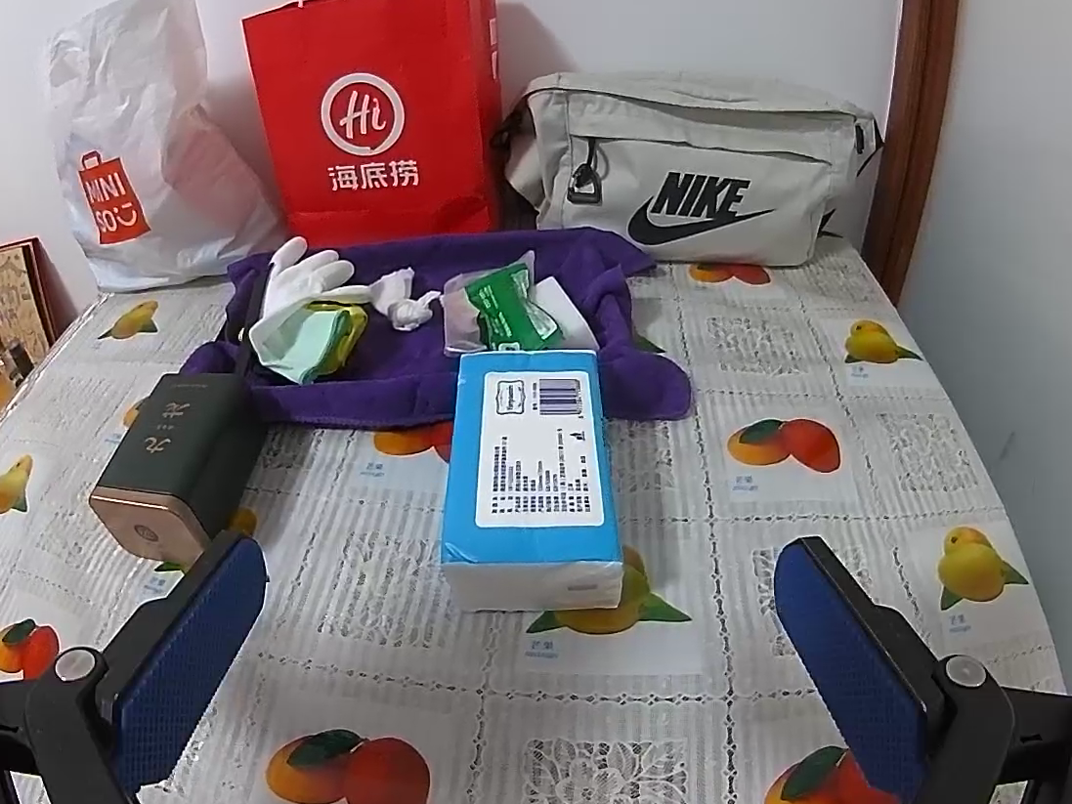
the green packet is the destination; in depth from the camera, the blue tissue pack goes farther
the on-screen vertical direction for getting the blue tissue pack to the green packet is up
